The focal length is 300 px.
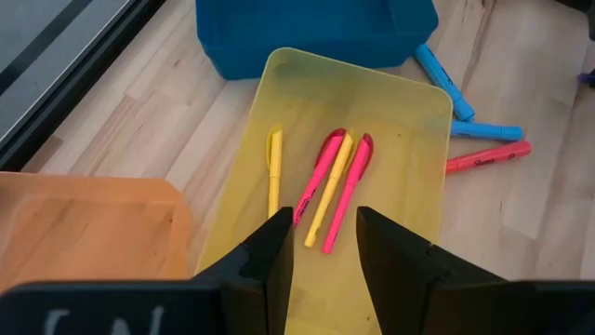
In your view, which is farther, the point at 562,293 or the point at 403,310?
the point at 403,310

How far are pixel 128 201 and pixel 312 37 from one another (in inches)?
11.44

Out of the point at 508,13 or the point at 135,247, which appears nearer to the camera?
the point at 135,247

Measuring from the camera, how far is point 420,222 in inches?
12.68

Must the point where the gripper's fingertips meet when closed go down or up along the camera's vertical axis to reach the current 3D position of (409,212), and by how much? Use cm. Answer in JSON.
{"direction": "down", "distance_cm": 2.7}

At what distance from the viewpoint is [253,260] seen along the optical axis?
0.220ft

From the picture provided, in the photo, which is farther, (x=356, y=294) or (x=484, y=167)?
(x=484, y=167)

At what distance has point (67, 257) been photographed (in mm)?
287

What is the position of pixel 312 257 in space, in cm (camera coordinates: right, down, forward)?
(1.3, 8.8, 30.4)

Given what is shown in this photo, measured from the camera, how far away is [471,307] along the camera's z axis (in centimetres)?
4.6

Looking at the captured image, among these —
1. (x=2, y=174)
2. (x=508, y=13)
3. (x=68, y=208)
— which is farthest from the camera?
(x=508, y=13)

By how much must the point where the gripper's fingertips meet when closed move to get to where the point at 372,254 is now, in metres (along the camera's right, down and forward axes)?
(0.011, 0.005, -0.022)

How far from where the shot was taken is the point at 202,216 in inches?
12.21

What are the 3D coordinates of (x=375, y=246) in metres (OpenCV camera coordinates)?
(0.021, 0.021, 0.085)

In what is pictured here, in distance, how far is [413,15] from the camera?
0.359 metres

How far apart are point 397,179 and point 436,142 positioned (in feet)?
0.183

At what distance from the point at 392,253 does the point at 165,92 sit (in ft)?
1.136

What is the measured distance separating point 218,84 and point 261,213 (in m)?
0.163

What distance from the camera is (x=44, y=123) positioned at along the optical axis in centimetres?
31.3

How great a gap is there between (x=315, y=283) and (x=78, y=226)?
24.2cm

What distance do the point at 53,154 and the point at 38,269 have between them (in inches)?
4.59

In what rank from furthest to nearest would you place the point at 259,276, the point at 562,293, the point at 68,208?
the point at 68,208 → the point at 259,276 → the point at 562,293

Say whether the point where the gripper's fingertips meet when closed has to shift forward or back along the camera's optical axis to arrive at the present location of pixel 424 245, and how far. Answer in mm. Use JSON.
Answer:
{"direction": "back", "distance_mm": 36}

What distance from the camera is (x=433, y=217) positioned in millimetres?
314

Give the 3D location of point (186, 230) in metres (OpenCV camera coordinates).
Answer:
(-0.115, 0.060, 0.303)

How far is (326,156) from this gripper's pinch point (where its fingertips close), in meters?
0.219

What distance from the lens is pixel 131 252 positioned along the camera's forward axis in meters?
0.293
